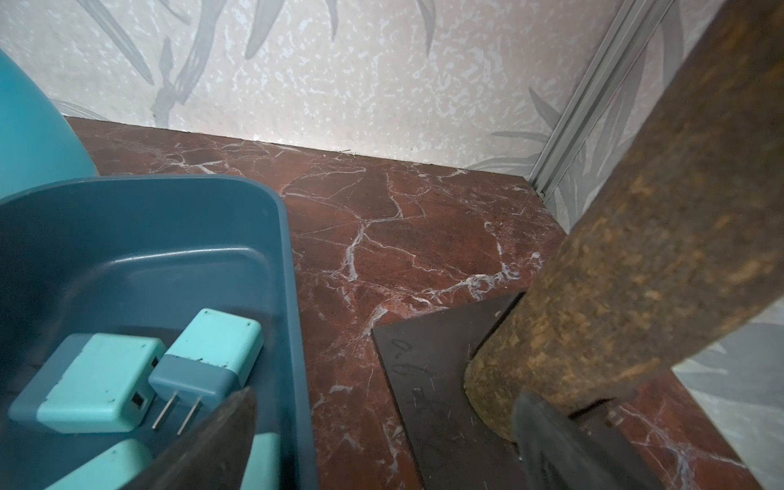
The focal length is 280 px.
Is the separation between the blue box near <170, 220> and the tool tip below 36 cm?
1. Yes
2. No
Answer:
1
